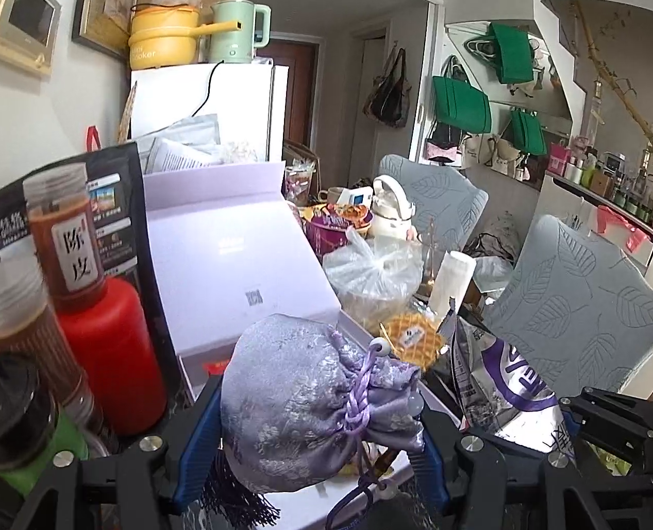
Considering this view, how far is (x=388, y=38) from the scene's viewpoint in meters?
2.073

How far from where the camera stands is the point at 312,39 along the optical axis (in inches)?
121.88

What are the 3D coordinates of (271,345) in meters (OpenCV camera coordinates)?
(-0.017, 0.025, 0.095)

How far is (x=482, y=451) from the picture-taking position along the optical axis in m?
0.067

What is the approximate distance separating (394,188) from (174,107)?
2.364ft

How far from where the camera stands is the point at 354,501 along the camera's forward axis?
0.199 meters

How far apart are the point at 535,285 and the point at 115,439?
0.830 metres

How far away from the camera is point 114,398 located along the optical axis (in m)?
0.226

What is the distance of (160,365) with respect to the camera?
14.13 inches

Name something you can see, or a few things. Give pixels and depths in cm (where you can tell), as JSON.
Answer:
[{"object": "red bottle", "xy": [114, 352], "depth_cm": 21.7}, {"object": "snack bag", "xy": [505, 382], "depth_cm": 12.5}, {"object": "white box", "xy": [304, 516]}, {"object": "lilac brocade drawstring pouch", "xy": [310, 393], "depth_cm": 8.1}]

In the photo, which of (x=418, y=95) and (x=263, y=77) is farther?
(x=418, y=95)

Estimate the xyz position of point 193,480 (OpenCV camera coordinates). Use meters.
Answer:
(-0.035, 0.056, 0.063)

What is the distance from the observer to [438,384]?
0.393 metres

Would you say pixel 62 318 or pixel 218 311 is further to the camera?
pixel 218 311

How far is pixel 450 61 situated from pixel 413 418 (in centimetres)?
228.4

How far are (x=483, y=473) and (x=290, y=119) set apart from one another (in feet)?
13.363

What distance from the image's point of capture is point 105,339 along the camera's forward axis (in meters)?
0.209
